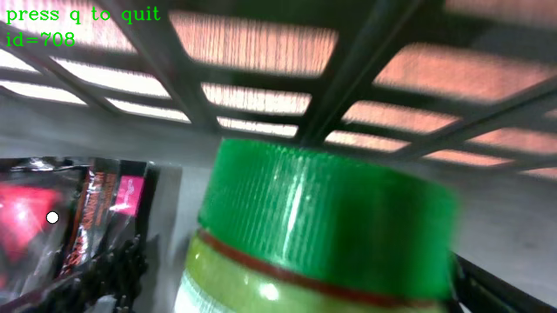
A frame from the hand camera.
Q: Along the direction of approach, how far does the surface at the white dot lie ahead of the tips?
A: About 9 millimetres.
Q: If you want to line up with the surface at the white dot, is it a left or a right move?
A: Left.
